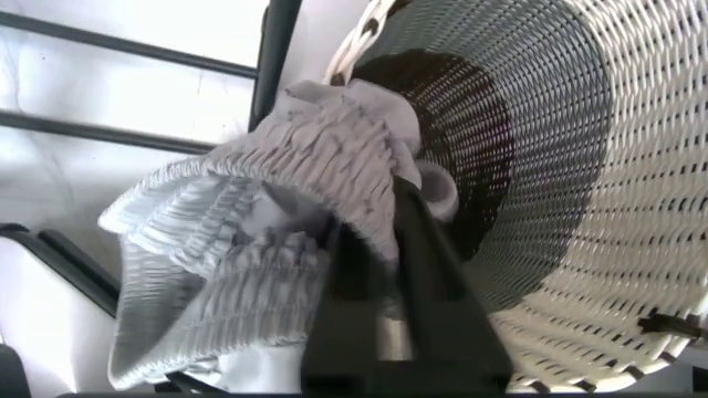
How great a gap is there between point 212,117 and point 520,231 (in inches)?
19.38

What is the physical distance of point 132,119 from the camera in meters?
0.543

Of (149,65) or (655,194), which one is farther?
(149,65)

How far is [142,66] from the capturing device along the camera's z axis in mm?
551

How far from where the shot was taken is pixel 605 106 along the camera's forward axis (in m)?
0.429

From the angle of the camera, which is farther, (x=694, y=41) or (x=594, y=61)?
(x=594, y=61)

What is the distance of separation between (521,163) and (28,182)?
0.719m

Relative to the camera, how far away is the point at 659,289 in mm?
264

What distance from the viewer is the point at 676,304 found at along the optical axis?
0.808 ft

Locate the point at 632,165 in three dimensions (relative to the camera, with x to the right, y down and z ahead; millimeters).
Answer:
(296, -38, 370)

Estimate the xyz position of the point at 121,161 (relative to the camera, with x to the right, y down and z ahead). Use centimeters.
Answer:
(-34.7, -5.9, 53.5)

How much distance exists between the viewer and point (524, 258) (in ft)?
1.401

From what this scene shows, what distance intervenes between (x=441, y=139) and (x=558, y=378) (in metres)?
0.495

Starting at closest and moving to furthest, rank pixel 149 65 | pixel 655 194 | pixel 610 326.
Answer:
pixel 610 326 < pixel 655 194 < pixel 149 65

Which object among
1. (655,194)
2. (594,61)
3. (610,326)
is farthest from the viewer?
(594,61)

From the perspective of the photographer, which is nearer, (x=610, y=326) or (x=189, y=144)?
(x=610, y=326)

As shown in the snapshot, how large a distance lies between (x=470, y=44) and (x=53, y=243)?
53.1cm

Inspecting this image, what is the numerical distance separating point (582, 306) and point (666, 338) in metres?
0.073

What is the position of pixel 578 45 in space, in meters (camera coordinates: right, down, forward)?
(0.281, -0.192, 0.435)

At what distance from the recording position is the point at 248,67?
1.968 feet

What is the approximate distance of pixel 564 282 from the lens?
0.348 meters

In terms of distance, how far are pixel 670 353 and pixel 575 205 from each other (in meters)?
0.213

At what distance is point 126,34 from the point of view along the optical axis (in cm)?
55.5
